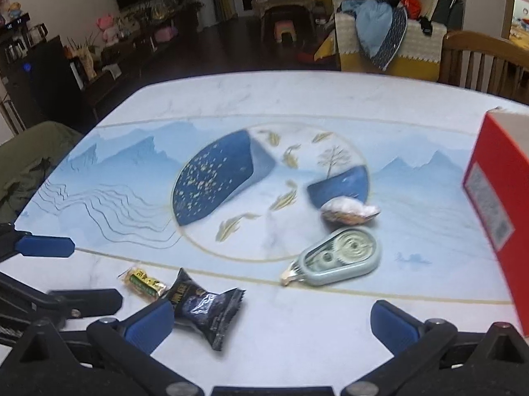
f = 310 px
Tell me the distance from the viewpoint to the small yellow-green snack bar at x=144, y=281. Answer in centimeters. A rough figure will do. 27 centimeters
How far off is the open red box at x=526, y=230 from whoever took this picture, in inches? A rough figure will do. 8 inches
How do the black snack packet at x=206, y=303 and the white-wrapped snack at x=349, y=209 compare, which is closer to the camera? The black snack packet
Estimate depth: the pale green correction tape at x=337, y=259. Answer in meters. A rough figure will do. 0.27 meters
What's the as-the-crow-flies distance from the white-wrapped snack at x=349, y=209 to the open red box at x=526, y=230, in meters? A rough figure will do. 0.17 meters
